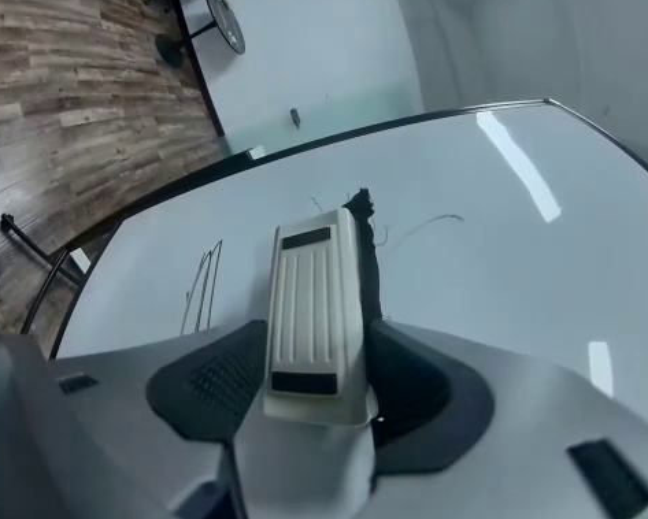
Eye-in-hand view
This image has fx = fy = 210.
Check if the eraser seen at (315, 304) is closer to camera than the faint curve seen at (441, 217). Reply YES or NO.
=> YES.
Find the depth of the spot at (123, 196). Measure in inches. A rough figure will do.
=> 36 inches.
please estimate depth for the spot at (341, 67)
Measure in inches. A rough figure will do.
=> 63 inches.
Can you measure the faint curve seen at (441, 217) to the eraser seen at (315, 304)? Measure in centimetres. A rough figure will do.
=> 12 centimetres.
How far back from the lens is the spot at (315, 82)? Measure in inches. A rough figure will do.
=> 67 inches.
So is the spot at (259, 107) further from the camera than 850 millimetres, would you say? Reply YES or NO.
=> YES.
